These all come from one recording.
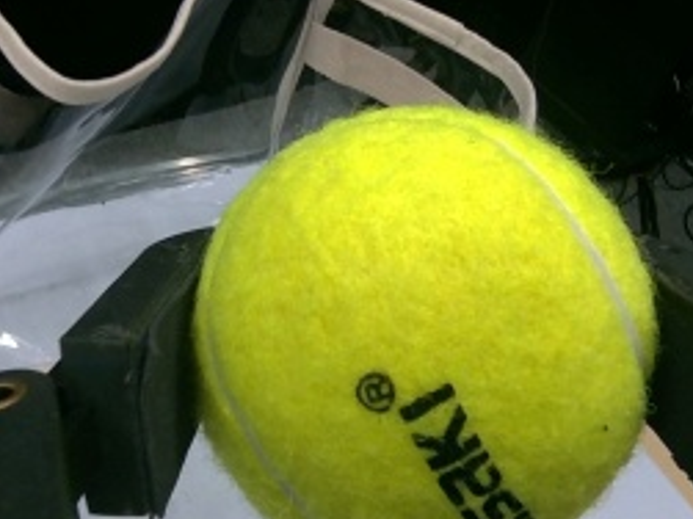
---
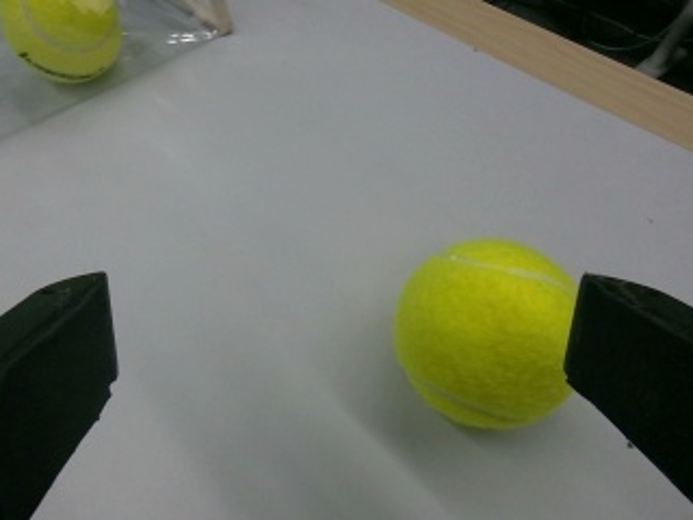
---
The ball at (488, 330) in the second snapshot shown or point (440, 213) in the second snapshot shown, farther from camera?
point (440, 213) in the second snapshot shown
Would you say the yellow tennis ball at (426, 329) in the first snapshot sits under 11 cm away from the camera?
yes
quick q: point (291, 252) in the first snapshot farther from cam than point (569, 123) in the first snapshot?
no
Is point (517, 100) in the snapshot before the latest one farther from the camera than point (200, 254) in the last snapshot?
yes
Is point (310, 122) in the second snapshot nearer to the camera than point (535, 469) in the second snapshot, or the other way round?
point (535, 469) in the second snapshot
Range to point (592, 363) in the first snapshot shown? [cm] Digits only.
7.0
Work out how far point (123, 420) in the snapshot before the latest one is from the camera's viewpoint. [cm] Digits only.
6.9
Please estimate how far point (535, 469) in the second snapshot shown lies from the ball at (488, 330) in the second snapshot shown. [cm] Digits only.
7.8
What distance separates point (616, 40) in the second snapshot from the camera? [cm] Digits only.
151.8
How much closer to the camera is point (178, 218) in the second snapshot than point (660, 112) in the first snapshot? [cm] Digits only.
132.6
